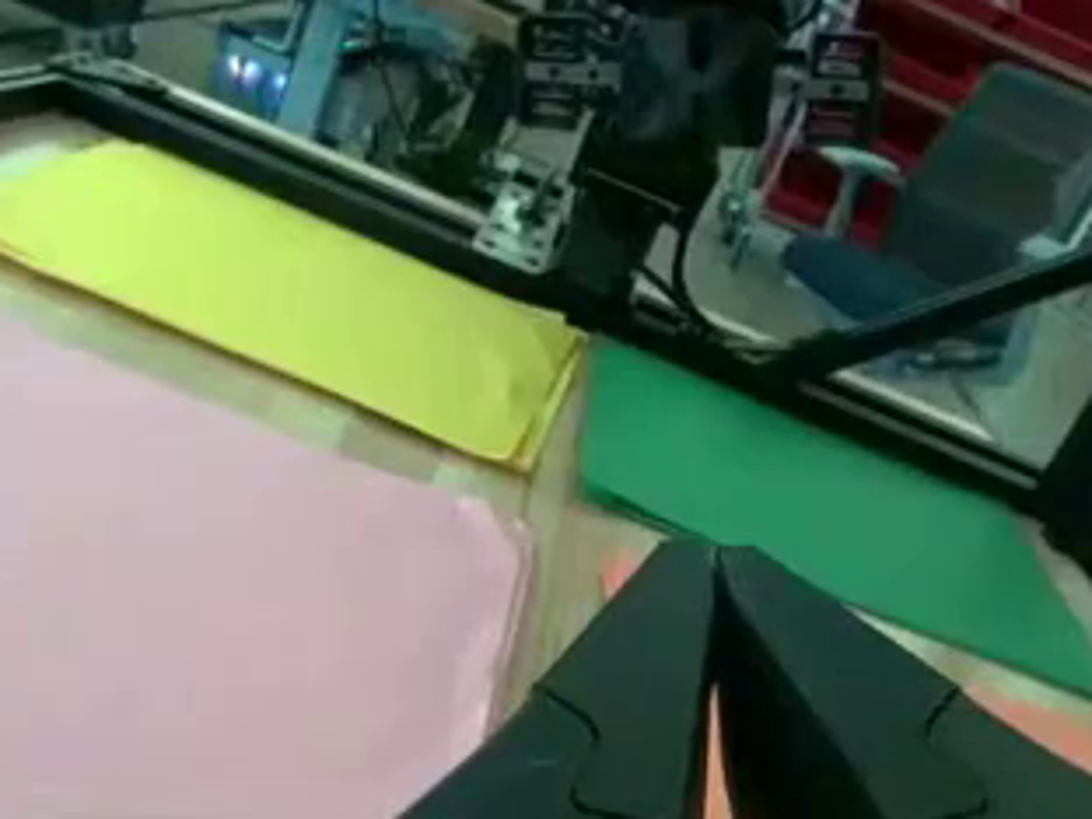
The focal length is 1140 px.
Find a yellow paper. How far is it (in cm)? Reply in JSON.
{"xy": [117, 218], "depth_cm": 58.6}
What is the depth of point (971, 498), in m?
0.759
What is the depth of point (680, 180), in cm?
71.8
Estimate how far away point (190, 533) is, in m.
0.380
